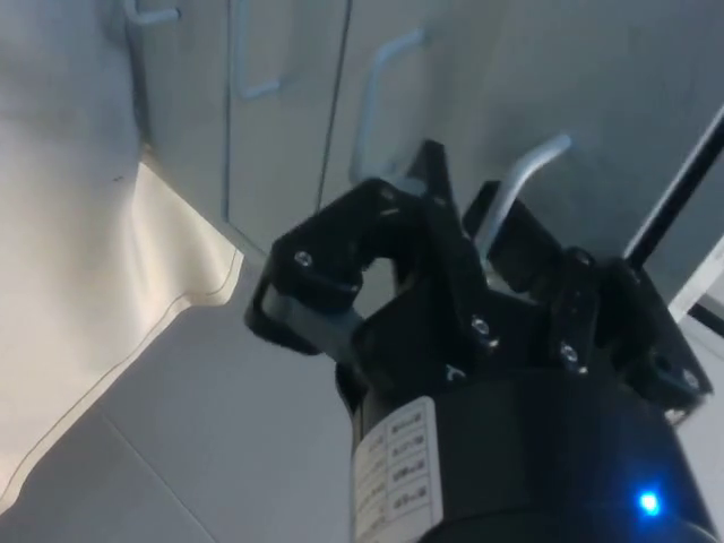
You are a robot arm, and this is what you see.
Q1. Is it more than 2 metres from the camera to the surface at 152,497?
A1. Nope.

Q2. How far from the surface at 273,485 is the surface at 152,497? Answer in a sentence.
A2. Between the surface at 152,497 and the surface at 273,485, the distance is 0.225 metres.

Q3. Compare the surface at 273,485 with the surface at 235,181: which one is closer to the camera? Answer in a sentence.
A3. Of the surface at 273,485 and the surface at 235,181, the lower depth value goes to the surface at 235,181.

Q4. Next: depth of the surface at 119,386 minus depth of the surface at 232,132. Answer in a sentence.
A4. From the viewpoint, the surface at 119,386 is farther than the surface at 232,132 by approximately 0.946 metres.

